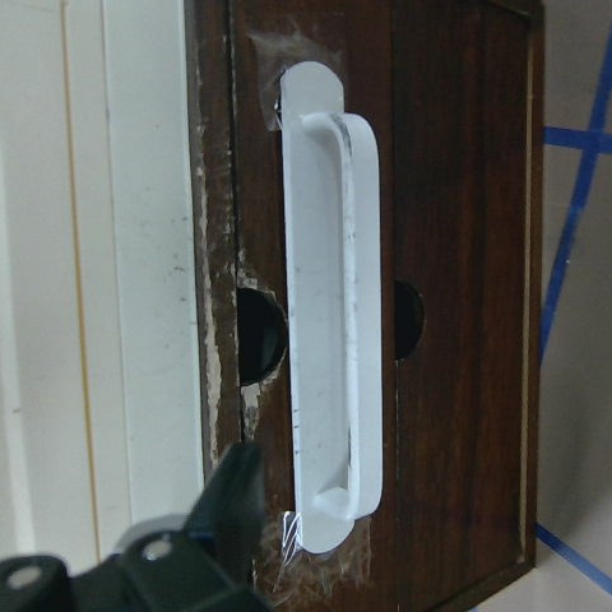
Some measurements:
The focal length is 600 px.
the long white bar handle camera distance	25.0cm
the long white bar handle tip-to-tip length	20.5cm
